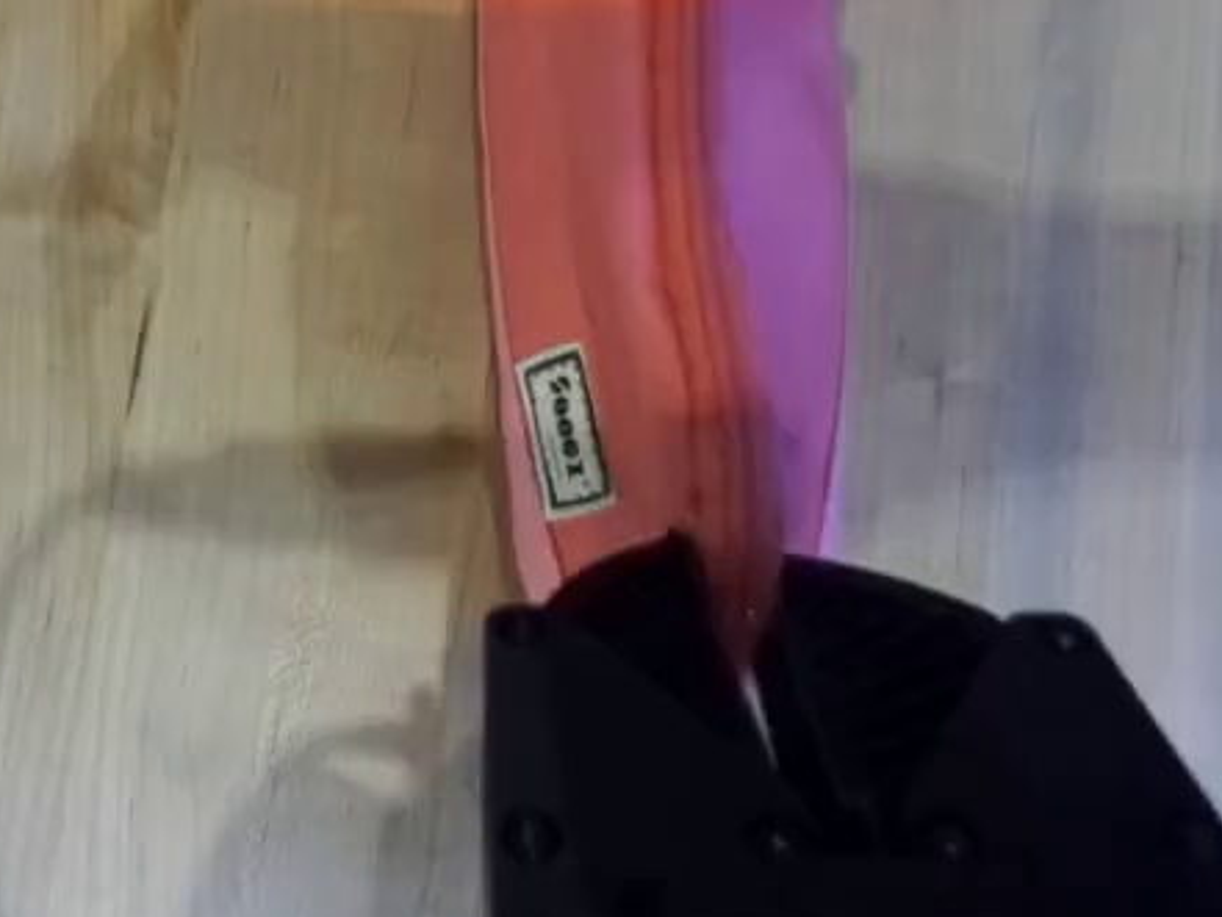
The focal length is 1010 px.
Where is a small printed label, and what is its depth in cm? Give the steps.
Location: (561, 469)
Edges: (547, 351), (581, 511)
Span in the image = √((581 − 547)² + (511 − 351)²) = 164 px
True span ≈ 3.5 cm
Depth = focal length × true span ÷ span in the image = 1010 × 3.5 ÷ 164 = 21.6 cm
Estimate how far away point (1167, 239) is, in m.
0.28
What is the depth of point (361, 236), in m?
0.27
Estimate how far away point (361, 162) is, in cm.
26.9
